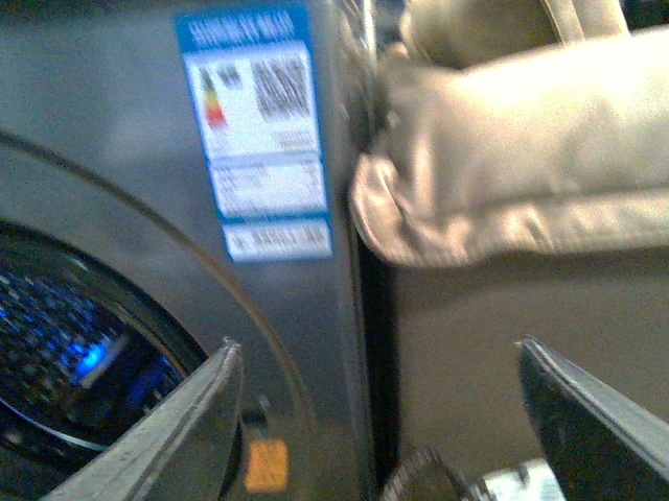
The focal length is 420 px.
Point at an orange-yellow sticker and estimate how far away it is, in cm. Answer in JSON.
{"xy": [268, 454], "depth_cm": 34.6}
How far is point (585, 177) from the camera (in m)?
0.227
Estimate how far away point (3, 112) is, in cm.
22.7
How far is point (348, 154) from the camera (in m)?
0.239
